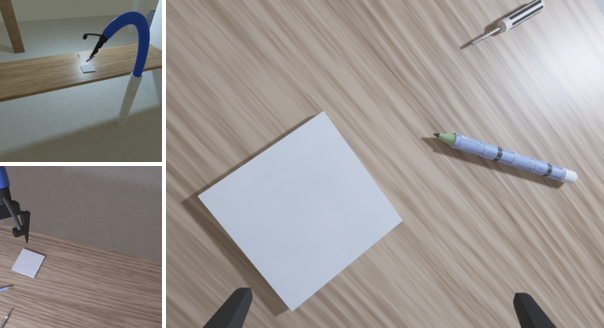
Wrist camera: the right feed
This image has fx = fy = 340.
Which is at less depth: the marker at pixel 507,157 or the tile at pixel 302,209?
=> The tile
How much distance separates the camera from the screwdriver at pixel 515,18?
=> 30.3 cm
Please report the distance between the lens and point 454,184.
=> 29.5 cm
